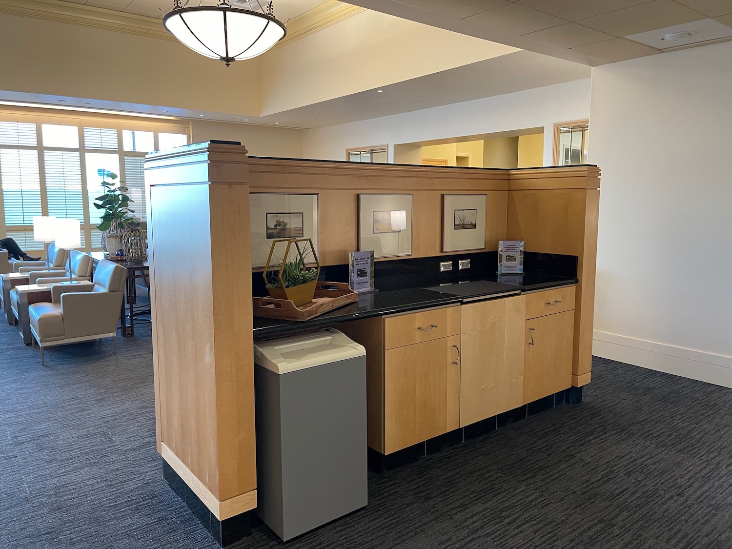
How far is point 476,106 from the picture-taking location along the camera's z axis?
797 cm

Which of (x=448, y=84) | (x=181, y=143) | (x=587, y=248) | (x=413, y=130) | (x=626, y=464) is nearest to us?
(x=626, y=464)

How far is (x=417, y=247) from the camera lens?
3.62 metres

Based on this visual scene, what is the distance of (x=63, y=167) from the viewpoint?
9875 millimetres

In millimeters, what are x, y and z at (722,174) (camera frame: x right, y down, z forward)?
(2775, -774, 4219)

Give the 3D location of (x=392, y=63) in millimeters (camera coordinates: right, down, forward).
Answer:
(347, -2751, 7082)

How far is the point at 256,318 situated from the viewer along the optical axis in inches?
98.8

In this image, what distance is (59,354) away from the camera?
17.0 ft

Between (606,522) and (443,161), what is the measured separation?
32.0 feet

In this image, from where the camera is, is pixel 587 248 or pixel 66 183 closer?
pixel 587 248

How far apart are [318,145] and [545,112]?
5.88 m

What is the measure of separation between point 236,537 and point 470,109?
7124mm

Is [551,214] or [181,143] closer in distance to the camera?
[551,214]

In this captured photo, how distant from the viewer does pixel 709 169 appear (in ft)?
14.1

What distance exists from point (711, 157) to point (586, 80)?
261 cm

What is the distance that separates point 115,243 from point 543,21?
5.07m

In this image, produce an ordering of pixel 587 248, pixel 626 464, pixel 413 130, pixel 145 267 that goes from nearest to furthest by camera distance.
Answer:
1. pixel 626 464
2. pixel 587 248
3. pixel 145 267
4. pixel 413 130

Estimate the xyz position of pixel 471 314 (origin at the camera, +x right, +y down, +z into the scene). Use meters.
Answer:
(0.59, 0.23, 3.06)

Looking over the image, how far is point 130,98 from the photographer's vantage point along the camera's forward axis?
27.8 feet

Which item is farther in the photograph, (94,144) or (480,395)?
(94,144)

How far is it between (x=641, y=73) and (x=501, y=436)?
11.1 feet

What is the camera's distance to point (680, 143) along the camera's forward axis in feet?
14.6

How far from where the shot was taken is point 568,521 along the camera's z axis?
2422 millimetres
